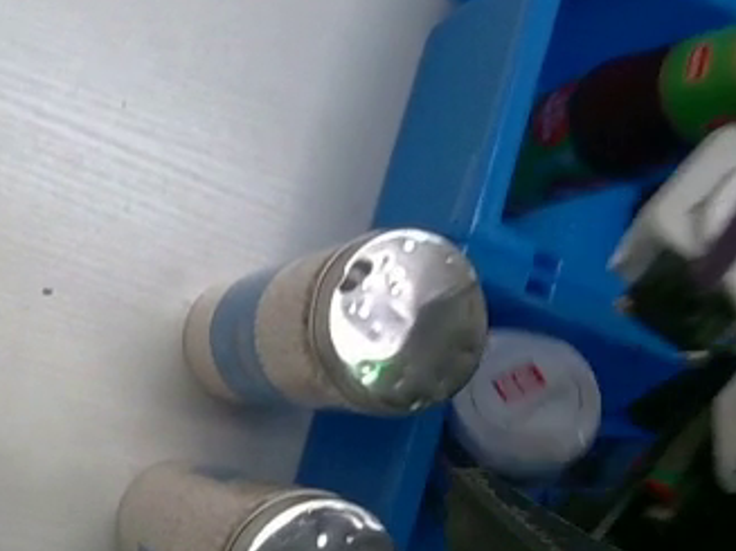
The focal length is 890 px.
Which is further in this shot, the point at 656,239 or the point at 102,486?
the point at 102,486

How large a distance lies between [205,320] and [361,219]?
0.350ft

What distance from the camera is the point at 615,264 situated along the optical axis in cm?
22.5

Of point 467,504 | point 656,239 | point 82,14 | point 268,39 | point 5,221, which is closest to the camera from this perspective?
point 467,504

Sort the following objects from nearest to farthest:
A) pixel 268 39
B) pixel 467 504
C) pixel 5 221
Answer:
pixel 467 504, pixel 5 221, pixel 268 39

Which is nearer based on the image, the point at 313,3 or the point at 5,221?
the point at 5,221

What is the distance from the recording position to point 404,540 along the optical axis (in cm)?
31.0

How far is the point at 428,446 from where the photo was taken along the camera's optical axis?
32.1 centimetres

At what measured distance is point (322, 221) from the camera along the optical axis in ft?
1.426

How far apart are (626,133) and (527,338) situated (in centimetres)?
9.0

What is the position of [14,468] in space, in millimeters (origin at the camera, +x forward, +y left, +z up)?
(351, 149, -81)

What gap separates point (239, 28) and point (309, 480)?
212 millimetres

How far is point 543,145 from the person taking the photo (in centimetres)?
41.8

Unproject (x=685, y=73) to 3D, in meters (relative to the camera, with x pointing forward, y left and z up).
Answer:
(0.357, -0.115, 0.073)

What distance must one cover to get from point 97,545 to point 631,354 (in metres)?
0.240

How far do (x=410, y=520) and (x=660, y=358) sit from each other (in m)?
0.132

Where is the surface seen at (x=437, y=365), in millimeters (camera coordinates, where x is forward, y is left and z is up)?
(280, -21, -28)

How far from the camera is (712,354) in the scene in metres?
0.229

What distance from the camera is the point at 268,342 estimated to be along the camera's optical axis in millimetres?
304

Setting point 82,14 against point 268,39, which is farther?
point 268,39

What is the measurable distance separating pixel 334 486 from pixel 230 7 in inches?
8.90

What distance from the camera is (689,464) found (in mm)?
238

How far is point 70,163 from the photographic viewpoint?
37.9 centimetres
